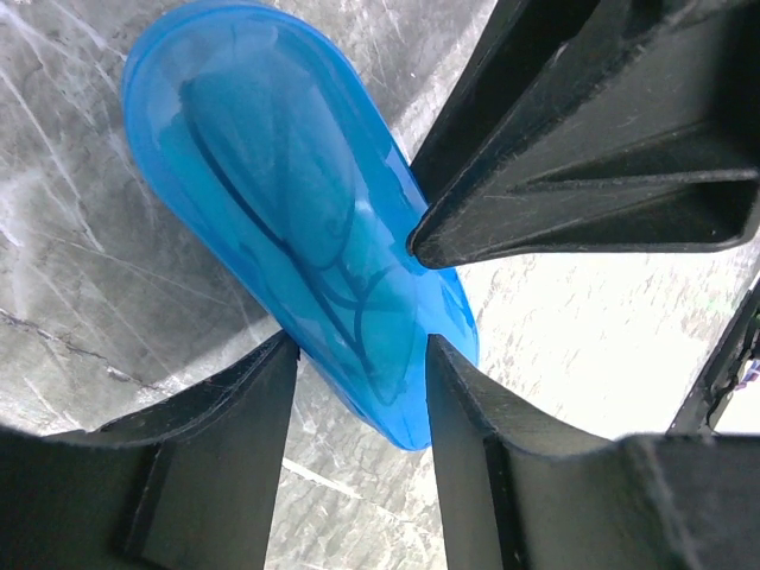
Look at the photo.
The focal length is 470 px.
Input: What about the blue translucent case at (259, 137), within 10 cm of the jaw tips?
Output: Yep.
